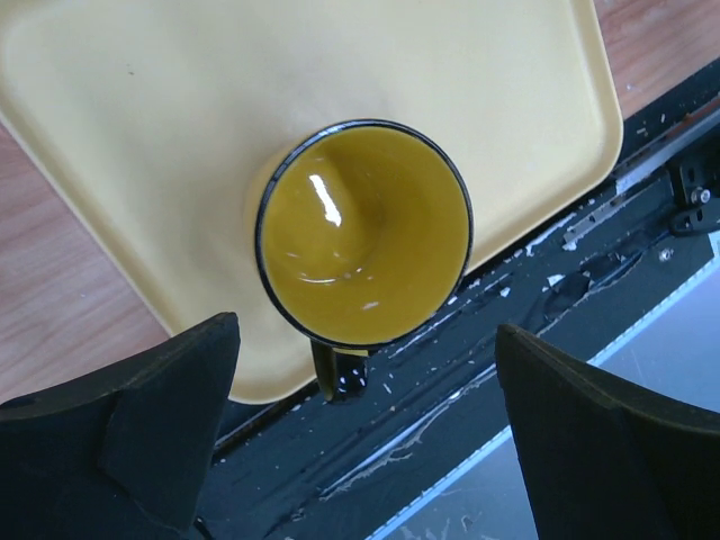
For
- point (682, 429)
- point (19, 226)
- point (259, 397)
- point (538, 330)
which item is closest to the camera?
point (682, 429)

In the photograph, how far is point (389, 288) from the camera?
0.21 meters

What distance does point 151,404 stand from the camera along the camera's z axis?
9.0cm

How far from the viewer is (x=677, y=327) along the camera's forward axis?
0.38 metres

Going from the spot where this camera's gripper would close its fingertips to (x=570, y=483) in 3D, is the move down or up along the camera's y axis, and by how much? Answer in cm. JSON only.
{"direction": "down", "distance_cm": 2.6}

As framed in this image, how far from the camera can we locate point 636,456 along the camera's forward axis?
7.0cm

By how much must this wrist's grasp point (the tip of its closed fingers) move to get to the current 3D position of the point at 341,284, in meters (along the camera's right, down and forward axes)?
(-0.013, -0.013, 0.087)

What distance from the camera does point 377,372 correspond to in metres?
0.28

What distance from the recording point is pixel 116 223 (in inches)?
8.17

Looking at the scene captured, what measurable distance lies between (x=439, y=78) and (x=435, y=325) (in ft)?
0.49

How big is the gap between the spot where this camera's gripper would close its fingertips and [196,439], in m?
0.06

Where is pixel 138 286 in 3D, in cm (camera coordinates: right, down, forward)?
(-11.0, 0.6, 21.2)

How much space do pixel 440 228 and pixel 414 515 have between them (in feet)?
0.74

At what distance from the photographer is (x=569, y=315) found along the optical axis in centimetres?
32.5

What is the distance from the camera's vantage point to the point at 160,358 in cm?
10.1

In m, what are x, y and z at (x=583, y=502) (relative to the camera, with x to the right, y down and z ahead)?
(0.043, 0.046, 0.087)

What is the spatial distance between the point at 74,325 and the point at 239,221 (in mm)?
95

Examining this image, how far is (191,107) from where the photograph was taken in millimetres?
208

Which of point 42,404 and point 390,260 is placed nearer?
point 42,404

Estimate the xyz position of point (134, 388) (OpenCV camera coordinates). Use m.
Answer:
(-0.045, 0.022, 0.084)

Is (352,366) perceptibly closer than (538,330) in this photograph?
Yes

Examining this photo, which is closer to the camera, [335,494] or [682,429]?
[682,429]

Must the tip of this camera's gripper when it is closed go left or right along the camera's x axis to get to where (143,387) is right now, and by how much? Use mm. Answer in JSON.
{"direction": "left", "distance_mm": 44}

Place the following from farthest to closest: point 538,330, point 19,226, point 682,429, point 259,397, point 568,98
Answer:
1. point 538,330
2. point 568,98
3. point 259,397
4. point 19,226
5. point 682,429

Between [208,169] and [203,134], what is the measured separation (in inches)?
0.66

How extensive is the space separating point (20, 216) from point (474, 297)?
0.825ft

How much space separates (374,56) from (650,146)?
22.7 centimetres
